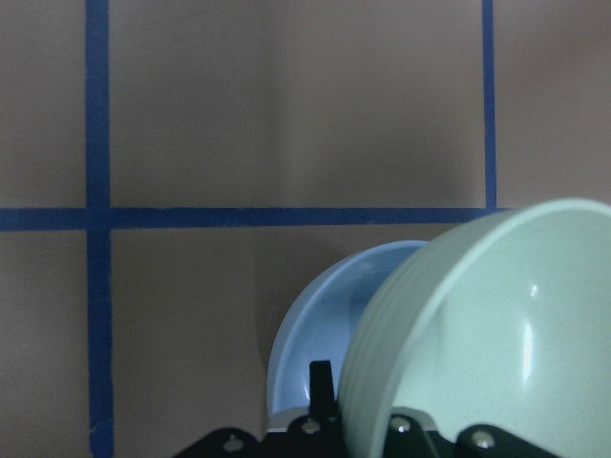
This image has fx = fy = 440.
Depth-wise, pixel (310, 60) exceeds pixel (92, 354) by 4 centimetres.
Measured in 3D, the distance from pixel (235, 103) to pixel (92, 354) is 14 centimetres.
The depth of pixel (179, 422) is 22 centimetres.
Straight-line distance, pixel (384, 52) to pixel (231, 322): 18 centimetres.
